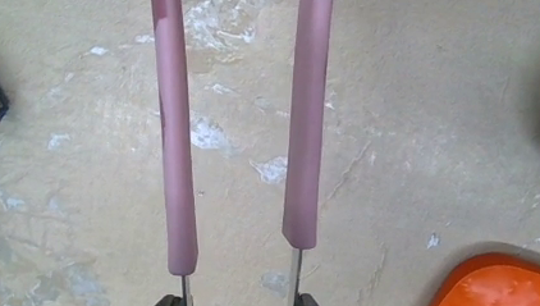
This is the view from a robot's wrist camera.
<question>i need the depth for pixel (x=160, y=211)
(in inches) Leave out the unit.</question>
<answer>11.1</answer>
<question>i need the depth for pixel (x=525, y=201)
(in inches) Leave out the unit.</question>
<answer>10.3</answer>
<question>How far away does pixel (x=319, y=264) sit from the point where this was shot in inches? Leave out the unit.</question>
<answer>11.3</answer>
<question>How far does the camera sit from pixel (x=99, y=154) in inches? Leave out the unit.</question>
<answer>10.6</answer>
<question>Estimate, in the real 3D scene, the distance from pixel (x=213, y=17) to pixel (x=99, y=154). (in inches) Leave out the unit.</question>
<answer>3.5</answer>
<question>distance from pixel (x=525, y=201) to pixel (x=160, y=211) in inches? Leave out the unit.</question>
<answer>7.1</answer>
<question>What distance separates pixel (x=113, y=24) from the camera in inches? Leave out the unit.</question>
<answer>9.5</answer>
